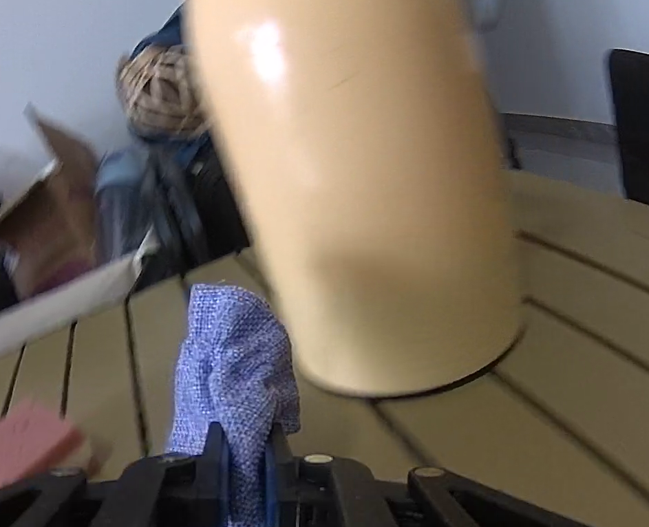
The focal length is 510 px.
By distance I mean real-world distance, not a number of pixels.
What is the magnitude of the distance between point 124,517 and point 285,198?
168 millimetres

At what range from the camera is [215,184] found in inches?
20.39

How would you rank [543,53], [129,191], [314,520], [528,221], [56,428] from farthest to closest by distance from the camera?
[543,53] > [129,191] > [528,221] > [56,428] > [314,520]

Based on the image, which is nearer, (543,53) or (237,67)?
(237,67)

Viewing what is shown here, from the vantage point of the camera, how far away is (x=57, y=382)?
0.36m

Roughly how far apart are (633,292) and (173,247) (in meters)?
0.40

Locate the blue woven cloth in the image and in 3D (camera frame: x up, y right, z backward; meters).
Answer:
[233, 368], at (-0.030, -0.026, -0.144)

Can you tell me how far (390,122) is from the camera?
7.71 inches

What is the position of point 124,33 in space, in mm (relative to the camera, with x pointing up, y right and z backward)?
(471, -379, -892)

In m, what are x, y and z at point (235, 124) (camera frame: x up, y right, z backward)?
(0.062, -0.038, -0.218)

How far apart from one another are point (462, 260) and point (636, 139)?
456mm

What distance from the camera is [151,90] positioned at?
82.0 cm

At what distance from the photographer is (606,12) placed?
5.567 ft

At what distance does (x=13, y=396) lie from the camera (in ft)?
1.16

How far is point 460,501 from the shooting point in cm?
8.1

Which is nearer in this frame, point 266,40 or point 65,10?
point 266,40

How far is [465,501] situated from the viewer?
80mm

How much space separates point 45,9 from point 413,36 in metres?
0.95

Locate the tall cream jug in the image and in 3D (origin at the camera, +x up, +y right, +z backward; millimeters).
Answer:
(354, 148), at (46, 12, -200)
